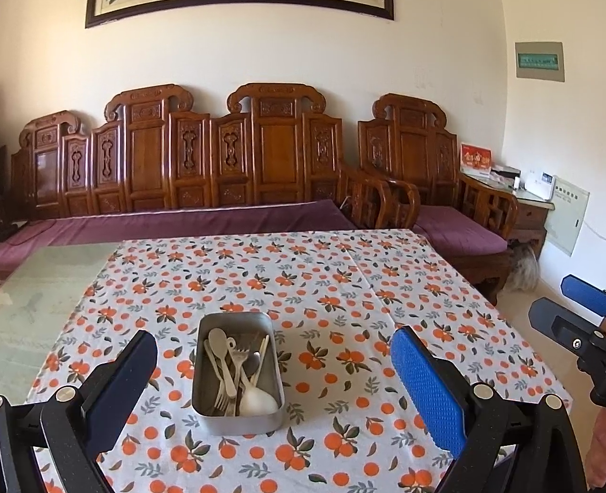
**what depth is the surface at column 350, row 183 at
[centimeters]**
140.0

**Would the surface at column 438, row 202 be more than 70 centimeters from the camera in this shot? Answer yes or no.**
yes

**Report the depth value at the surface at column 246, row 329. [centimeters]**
50.8

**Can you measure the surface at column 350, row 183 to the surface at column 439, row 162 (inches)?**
28.2

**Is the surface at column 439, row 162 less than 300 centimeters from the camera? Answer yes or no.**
yes

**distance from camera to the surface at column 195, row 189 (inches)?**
56.4

